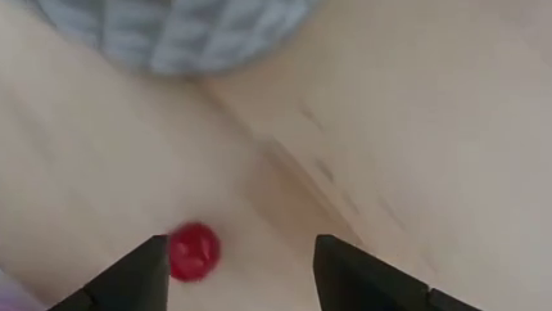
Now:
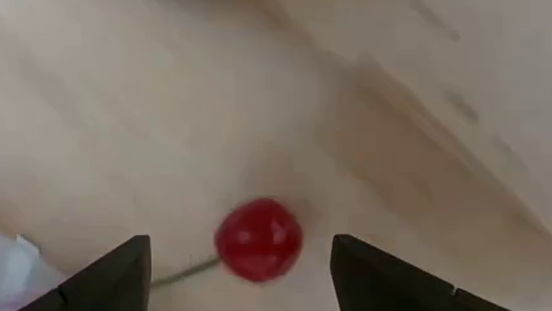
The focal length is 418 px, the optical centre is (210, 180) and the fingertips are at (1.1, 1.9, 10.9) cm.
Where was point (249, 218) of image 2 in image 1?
[186, 235]
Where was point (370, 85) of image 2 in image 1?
[273, 155]
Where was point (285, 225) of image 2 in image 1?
[211, 241]
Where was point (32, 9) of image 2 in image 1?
[29, 70]
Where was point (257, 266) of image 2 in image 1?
[189, 269]
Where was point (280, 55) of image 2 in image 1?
[216, 129]
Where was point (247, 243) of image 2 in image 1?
[183, 252]
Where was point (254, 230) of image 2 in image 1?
[190, 243]
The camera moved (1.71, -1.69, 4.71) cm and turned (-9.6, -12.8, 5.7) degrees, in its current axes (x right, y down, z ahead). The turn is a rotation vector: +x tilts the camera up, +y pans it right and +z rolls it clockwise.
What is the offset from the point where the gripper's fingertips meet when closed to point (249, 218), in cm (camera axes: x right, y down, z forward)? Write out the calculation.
Match in image 1: (186, 235)
Lens distortion: small
Corrected for the turn = (186, 235) rotated by (9.6, 12.8, -5.7) degrees = (282, 162)
Parallax in y = 162 - 218 = -56 px
Pixels from centre = 162 - 180 = -18 px
Depth = (focal length * move down - pixels from centre * move ahead) / parallax = (418 * (-1.69) - (-18) * 4.71) / (-56) = (-706.42 - (-84.78)) / (-56) = -621.64 / (-56) = 11.1 cm
Right of the camera = (x - centre x) * depth / focal length = (249 - 210) * 11.1 / 418 = 1.0 cm
Down from the camera = (y - centre y) * depth / focal length = (218 - 180) * 11.1 / 418 = 1.0 cm
Offset = (right, down, depth) - fingertips = (1.0, 1.0, 11.1) - (1.1, 1.9, 10.9) = (-0.1, -0.9, 0.2) cm
Between the fingers? yes
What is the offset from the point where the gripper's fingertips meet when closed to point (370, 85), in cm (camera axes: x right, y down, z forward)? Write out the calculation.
Match in image 1: (273, 155)
Lens distortion: small
Corrected for the turn = (273, 155) rotated by (9.6, 12.8, -5.7) degrees = (370, 68)
Parallax in y = 68 - 85 = -17 px
Pixels from centre = 68 - 180 = -112 px
Depth = (focal length * move down - pixels from centre * move ahead) / parallax = (418 * (-1.69) - (-112) * 4.71) / (-17) = (-706.42 - (-527.52)) / (-17) = -178.9 / (-17) = 10.5 cm
Right of the camera = (x - centre x) * depth / focal length = (370 - 210) * 10.5 / 418 = 4.0 cm
Down from the camera = (y - centre y) * depth / focal length = (85 - 180) * 10.5 / 418 = -2.4 cm
Offset = (right, down, depth) - fingertips = (4.0, -2.4, 10.5) - (1.1, 1.9, 10.9) = (2.9, -4.3, -0.4) cm
Between the fingers? no
